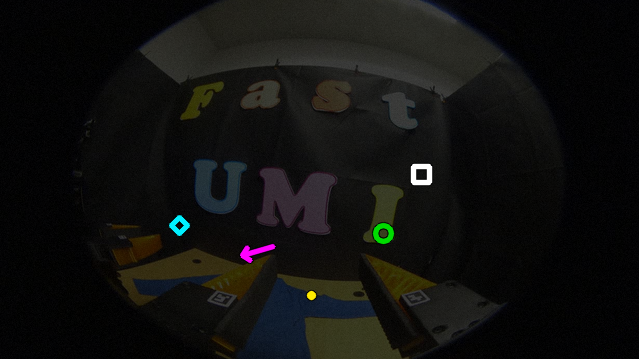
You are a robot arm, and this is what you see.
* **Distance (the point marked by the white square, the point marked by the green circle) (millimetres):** 387
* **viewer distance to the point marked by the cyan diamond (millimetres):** 763
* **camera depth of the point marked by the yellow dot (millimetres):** 573
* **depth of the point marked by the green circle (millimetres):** 715
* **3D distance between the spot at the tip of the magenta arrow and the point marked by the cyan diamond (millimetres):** 511
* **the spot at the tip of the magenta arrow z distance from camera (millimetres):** 756
